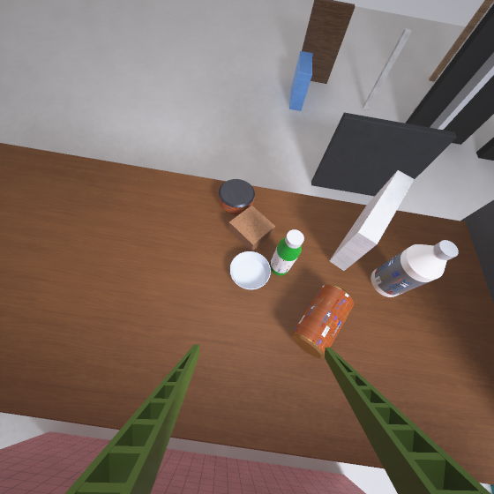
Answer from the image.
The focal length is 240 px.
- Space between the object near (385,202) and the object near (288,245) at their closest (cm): 9
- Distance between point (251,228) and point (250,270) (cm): 9
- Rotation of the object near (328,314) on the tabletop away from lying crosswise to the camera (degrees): 52
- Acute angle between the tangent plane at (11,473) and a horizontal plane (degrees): 90
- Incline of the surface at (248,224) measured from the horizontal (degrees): 0
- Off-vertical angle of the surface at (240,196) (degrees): 90
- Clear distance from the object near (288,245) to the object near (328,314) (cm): 7
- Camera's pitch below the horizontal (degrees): 63
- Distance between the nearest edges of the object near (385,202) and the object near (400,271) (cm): 5
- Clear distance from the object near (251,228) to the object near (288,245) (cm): 4
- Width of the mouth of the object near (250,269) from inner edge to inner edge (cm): 8
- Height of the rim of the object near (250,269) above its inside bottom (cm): 2
